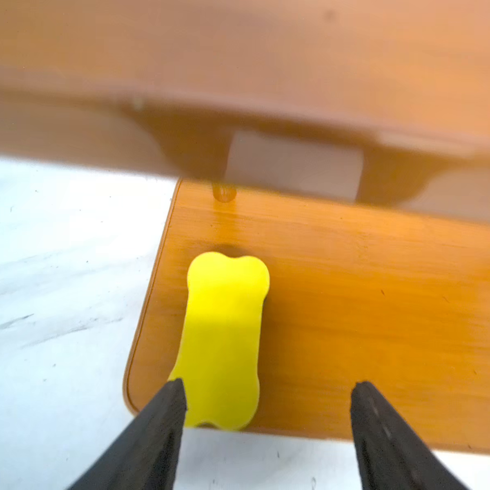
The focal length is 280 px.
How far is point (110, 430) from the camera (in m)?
0.130
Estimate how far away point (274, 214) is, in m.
0.177
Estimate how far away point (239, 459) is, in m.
0.131
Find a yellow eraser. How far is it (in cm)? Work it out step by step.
Position in the image: (228, 283)
Edges: (181, 337), (258, 344)
Apparent size = sqrt((258 - 181)**2 + (344 - 337)**2) = 77 px
True size ~ 3.5 cm
Distance from the camera = focal length * true size / apparent size = 280 * 3.5 / 77 = 12.7 cm
